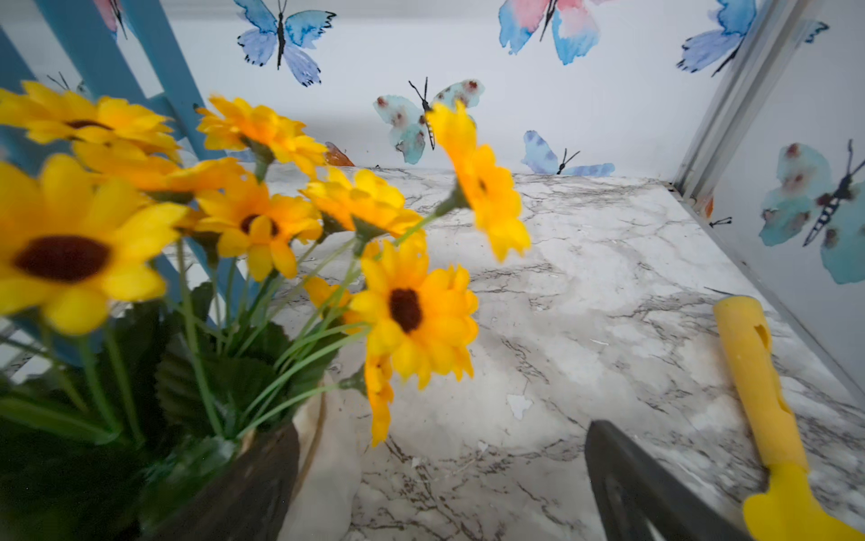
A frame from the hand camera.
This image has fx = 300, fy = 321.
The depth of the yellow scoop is 14.4 centimetres.
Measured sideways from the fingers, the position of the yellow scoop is 16.7 centimetres right.
